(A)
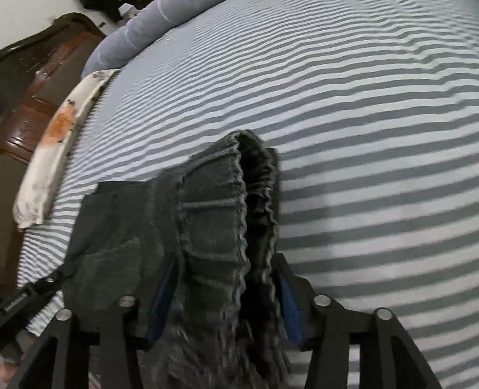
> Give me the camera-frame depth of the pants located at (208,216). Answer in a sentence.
The pants located at (208,216) sit 11.9 centimeters from the camera.
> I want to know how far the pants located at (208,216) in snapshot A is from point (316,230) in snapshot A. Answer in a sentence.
A straight line from the pants located at (208,216) in snapshot A to point (316,230) in snapshot A would be 7.2 centimeters long.
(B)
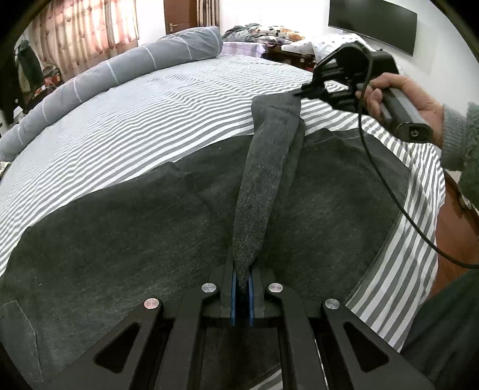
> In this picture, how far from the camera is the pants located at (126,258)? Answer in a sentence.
The pants located at (126,258) sit 12.7 centimeters from the camera.
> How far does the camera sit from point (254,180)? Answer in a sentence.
From where the picture was taken, point (254,180) is about 15.5 centimeters away.
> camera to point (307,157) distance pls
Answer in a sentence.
Point (307,157) is at a depth of 21.1 centimeters.
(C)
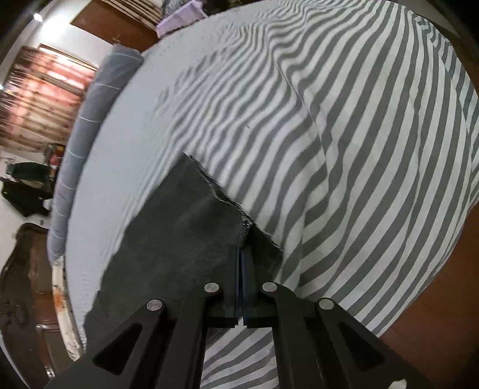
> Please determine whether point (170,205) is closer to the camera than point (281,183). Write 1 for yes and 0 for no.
0
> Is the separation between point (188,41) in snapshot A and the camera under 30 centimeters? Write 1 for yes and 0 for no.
0
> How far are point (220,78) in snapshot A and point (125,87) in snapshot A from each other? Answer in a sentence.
The straight-line distance between point (220,78) in snapshot A and point (125,87) in snapshot A is 38.2 centimeters.
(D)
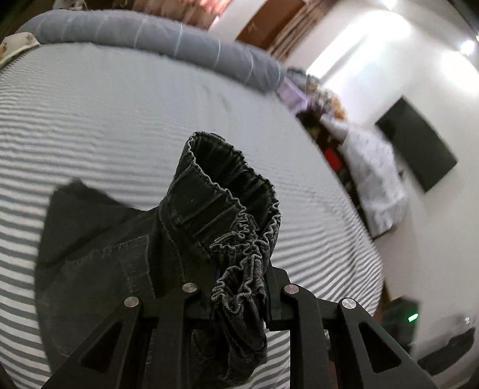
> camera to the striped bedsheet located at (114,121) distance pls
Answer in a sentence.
From the viewpoint of this photo, the striped bedsheet located at (114,121) is 29.7 centimeters away.
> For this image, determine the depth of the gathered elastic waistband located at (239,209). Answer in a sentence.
The distance from the camera to the gathered elastic waistband located at (239,209) is 10.6 centimeters.
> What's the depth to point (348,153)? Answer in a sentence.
Point (348,153) appears at a camera distance of 153.0 centimeters.
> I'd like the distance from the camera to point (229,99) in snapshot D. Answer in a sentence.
Point (229,99) in snapshot D appears at a camera distance of 66.3 centimeters.
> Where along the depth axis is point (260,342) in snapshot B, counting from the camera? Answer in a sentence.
Point (260,342) in snapshot B appears at a camera distance of 9.8 centimeters.
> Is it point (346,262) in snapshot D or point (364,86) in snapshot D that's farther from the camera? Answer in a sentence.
Of point (346,262) in snapshot D and point (364,86) in snapshot D, the camera is farther from point (364,86) in snapshot D.
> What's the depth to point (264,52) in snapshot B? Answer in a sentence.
Measured from the camera, point (264,52) in snapshot B is 152.1 centimeters away.
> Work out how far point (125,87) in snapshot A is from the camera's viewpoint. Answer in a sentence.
Point (125,87) in snapshot A appears at a camera distance of 49.4 centimeters.
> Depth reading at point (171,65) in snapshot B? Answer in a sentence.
The distance from the camera to point (171,65) in snapshot B is 69.3 centimeters.
